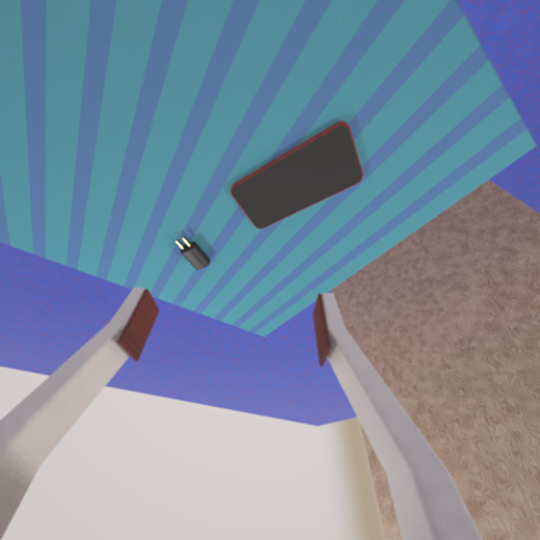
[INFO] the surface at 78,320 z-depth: 86.5 inches.
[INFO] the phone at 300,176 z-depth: 10.8 inches.
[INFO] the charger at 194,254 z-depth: 13.7 inches.
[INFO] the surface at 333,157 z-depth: 10.2 inches.
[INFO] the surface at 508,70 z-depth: 34.4 inches.
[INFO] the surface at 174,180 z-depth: 11.3 inches.
